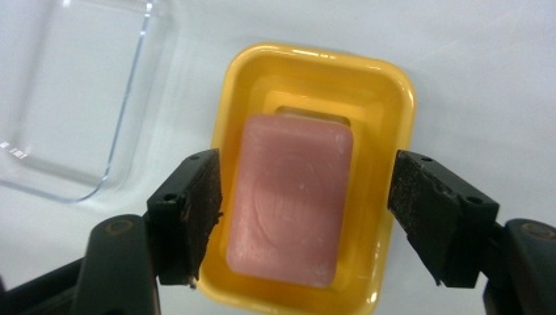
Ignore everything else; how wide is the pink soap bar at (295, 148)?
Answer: I'd say 5.0 centimeters.
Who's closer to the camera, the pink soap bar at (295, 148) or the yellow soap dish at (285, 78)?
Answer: The nearer one is the pink soap bar.
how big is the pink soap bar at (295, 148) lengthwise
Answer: I'd guess 7.5 centimeters.
